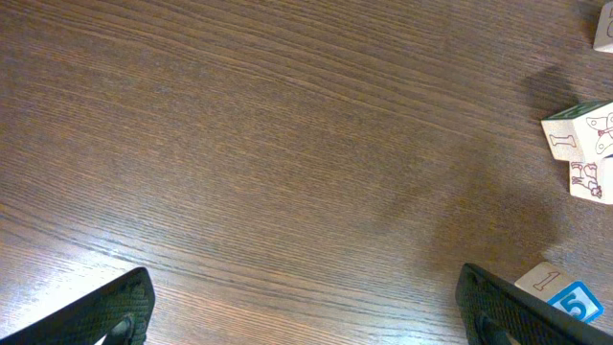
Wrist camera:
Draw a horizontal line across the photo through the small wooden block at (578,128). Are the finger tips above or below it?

below

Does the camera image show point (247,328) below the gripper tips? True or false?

true

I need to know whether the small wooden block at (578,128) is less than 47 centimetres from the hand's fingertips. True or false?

true

